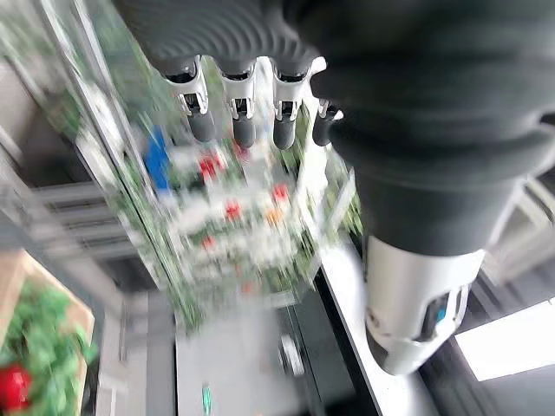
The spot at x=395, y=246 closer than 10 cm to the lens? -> yes
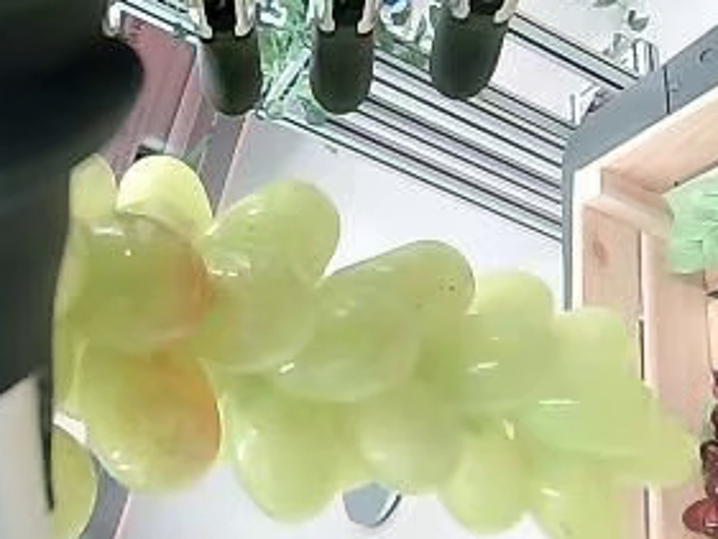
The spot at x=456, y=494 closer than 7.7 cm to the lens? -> no
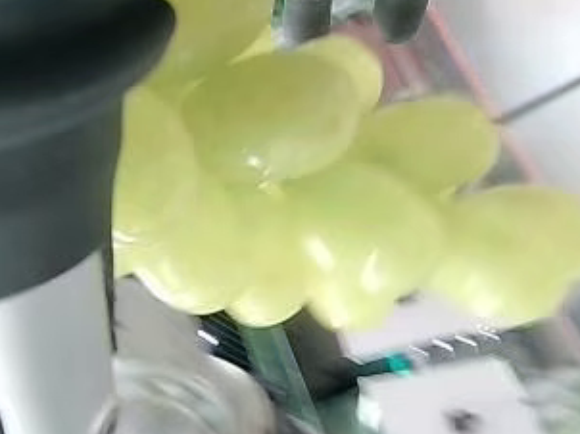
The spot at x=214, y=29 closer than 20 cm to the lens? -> yes
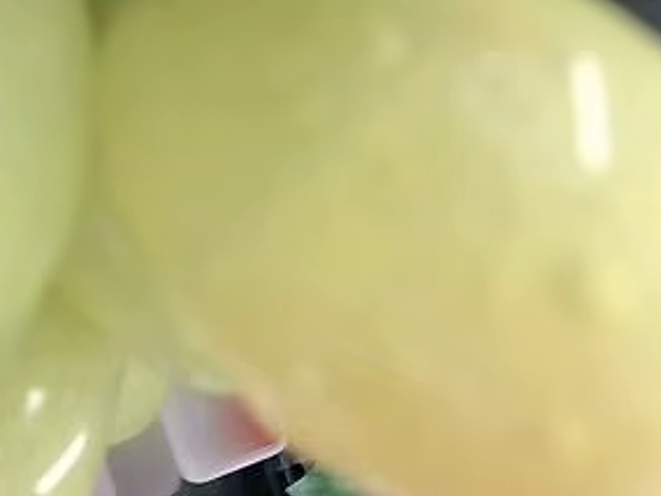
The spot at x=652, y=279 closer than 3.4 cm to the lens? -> no
